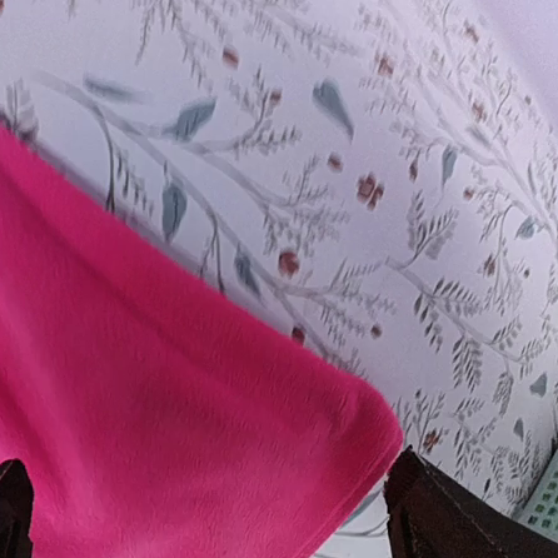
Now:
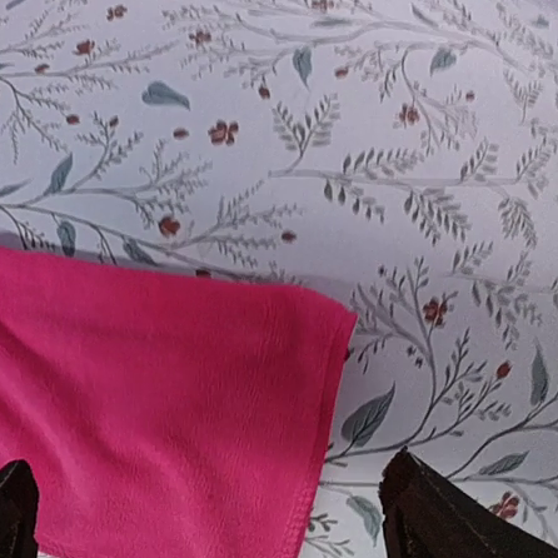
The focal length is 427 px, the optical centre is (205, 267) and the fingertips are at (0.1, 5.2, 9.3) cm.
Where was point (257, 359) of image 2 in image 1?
[312, 440]
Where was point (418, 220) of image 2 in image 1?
[456, 362]
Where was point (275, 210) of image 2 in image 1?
[378, 300]
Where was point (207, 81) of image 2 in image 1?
[374, 121]
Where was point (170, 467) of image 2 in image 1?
[194, 518]
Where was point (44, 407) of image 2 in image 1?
[71, 414]
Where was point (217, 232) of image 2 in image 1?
[327, 295]
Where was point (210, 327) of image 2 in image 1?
[289, 397]
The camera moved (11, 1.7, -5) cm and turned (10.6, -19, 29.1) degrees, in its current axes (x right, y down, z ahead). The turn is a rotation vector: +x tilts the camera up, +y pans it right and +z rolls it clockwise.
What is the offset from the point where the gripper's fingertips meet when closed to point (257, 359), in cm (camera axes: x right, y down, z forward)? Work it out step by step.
Match in image 1: (312, 440)
Lens distortion: noticeable, but triangulation still works here
Without the rotation = (312, 440) rotated by (-10.6, 19, -29.1) degrees = (621, 443)
Shift in x = 621 - 257 = 364 px
Pixels from centre = 621 - 205 = 416 px
Depth = (focal length · move right - pixels from centre · move ahead) / shift = (427 · 11 - 416 · (-5)) / 364 = (4697 - (-2080)) / 364 = 6777 / 364 = 18.6 cm
Right of the camera = (x - centre x) · depth / focal length = (257 - 205) · 18.6 / 427 = 2.3 cm
Down from the camera = (y - centre y) · depth / focal length = (359 - 267) · 18.6 / 427 = 4.0 cm
From the fingertips = (right, down, depth) - fingertips = (2.3, 4.0, 18.6) - (0.1, 5.2, 9.3) = (2.2, -1.2, 9.3) cm
Between the fingers? no
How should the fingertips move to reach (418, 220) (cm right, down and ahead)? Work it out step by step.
Match in image 1: (456, 362)
Lens distortion: too large to triangulate
Depth by eye ≈ 19.5 cm
Right of the camera ≈ 10.7 cm
Down from the camera ≈ -2.3 cm
From the fingertips = (right, down, depth) - fingertips = (10.7, -2.3, 19.5) - (0.1, 5.2, 9.3) = (10.6, -7.5, 10.2) cm
Between the fingers? no
